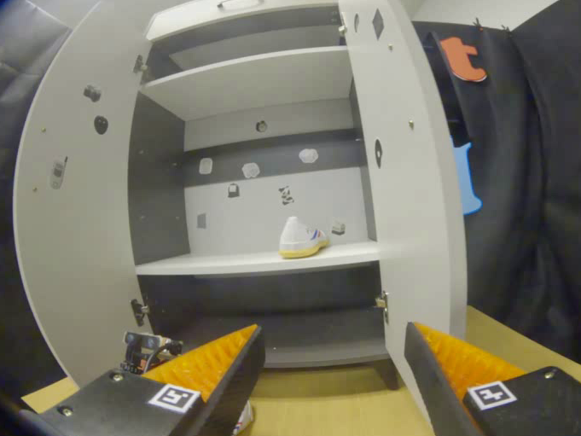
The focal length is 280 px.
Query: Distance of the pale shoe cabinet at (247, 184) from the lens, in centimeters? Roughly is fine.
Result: Somewhere near 76 cm.
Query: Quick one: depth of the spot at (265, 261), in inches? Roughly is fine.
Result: I'd estimate 18 in.
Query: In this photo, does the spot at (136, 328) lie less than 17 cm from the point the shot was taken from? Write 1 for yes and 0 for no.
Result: 0
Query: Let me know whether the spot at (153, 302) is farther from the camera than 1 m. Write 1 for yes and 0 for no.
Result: 0
